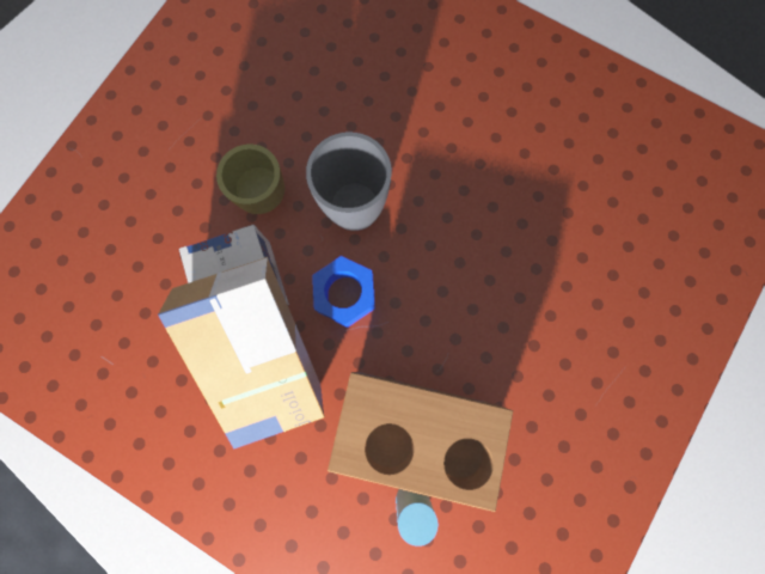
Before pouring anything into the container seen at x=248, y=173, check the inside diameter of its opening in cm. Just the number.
3.5
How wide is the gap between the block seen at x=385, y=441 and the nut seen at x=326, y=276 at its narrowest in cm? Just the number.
3.0
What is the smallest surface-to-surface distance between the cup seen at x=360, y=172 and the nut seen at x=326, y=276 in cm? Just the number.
2.0
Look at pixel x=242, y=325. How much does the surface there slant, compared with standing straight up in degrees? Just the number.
55
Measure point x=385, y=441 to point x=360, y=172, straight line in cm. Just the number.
17.3
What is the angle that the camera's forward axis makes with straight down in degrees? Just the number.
10
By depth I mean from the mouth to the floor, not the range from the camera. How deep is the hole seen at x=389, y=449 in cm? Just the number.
2.0
